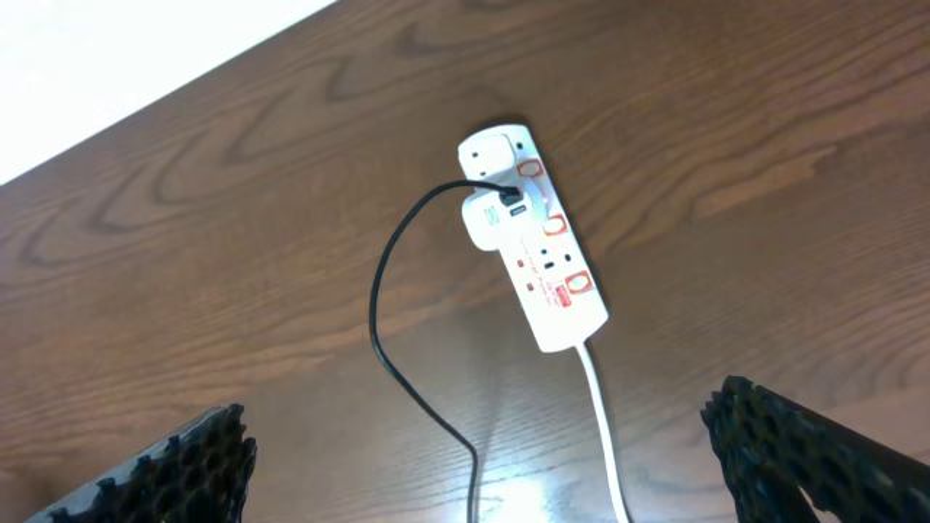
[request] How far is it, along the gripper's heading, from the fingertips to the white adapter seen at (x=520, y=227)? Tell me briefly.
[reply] Looks like 0.293 meters.
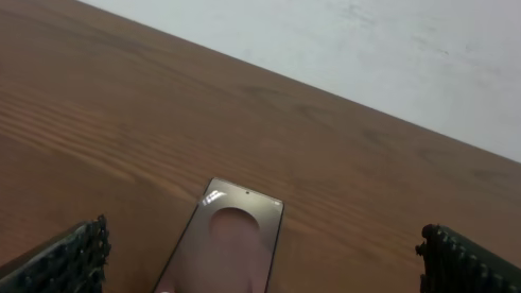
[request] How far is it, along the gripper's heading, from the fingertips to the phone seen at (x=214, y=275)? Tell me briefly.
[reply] Looks like 0.115 meters.
